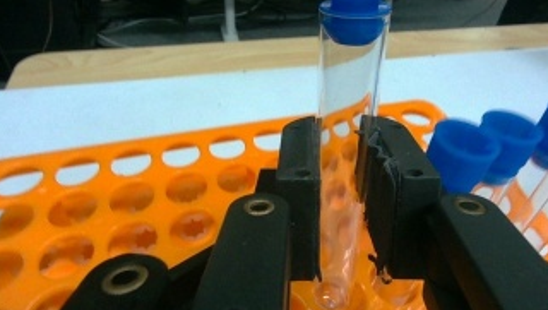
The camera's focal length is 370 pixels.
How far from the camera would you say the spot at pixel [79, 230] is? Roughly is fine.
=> That's 152 mm.
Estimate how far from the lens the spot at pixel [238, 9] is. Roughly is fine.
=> About 1910 mm.
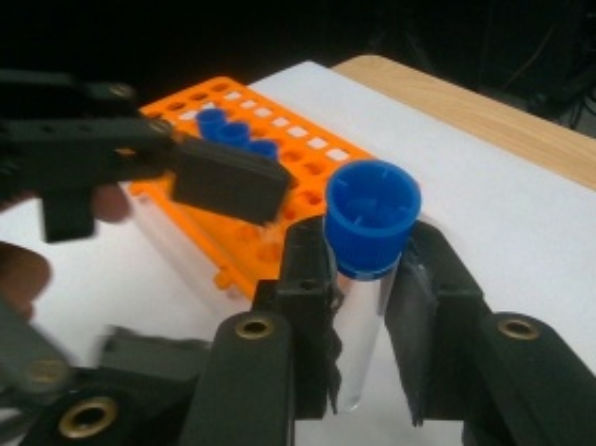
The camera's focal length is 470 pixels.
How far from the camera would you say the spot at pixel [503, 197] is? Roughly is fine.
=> That's 344 mm.
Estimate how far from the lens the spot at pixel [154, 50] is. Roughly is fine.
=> About 1058 mm.
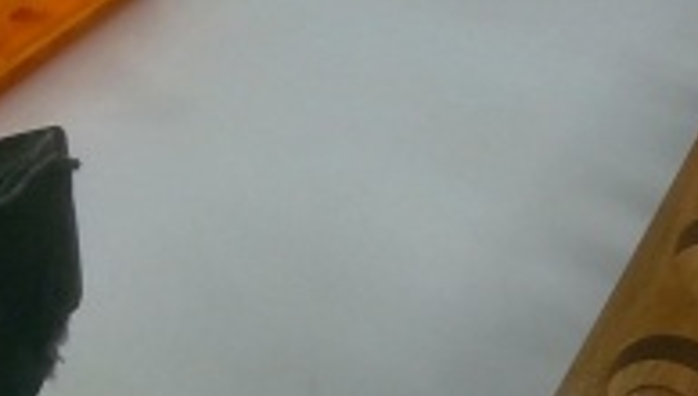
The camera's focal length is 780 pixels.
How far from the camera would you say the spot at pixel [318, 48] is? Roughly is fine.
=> That's 321 mm.
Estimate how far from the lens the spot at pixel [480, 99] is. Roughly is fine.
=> About 293 mm.
